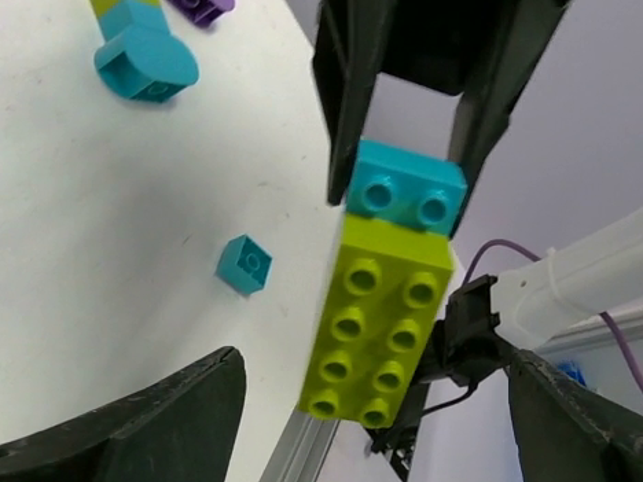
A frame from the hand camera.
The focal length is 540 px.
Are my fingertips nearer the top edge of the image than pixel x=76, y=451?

yes

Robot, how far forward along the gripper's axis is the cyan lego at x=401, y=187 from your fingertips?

around 3.9cm

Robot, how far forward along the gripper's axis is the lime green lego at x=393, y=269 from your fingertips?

around 1.6cm

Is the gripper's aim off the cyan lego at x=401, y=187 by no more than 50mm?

yes

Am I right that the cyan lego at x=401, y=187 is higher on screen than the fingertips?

yes

